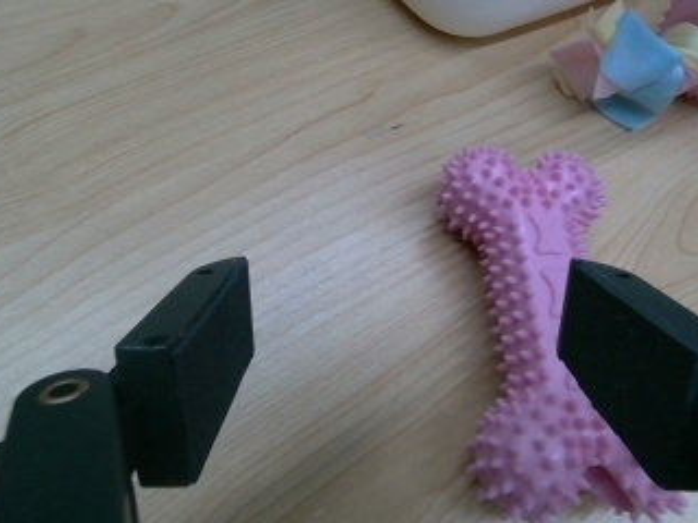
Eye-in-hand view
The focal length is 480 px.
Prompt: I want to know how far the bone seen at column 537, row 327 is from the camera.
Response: Maybe 13.2 cm.

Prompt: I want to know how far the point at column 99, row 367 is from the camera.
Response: Maybe 14.5 cm.

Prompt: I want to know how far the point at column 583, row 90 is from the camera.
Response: Maybe 20.7 cm.

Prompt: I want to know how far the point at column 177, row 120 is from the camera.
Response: Maybe 19.2 cm.

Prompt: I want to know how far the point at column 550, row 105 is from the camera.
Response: Maybe 21.4 cm.

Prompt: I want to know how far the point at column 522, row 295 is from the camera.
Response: Maybe 13.9 cm.

